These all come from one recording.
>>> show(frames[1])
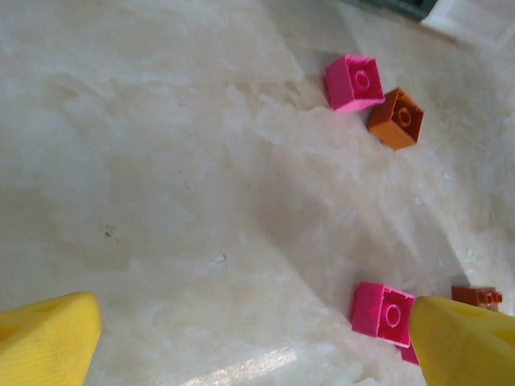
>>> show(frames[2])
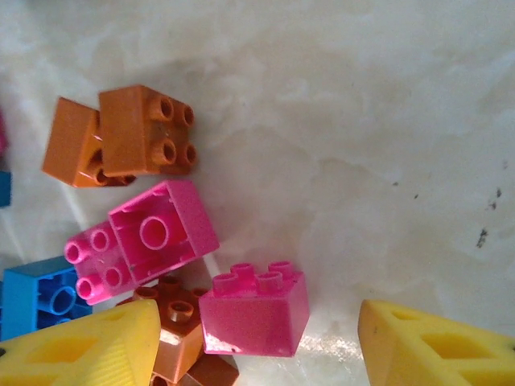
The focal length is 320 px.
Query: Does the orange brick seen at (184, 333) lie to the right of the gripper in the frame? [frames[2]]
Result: no
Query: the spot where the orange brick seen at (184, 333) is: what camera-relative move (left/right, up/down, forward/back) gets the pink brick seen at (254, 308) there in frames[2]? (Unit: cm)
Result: left 2.5 centimeters, down 1.3 centimeters, forward 1.1 centimeters
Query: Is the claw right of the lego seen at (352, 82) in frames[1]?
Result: no
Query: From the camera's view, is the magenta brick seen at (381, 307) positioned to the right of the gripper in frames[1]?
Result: yes
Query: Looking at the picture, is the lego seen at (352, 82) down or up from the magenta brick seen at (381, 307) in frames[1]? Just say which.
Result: up
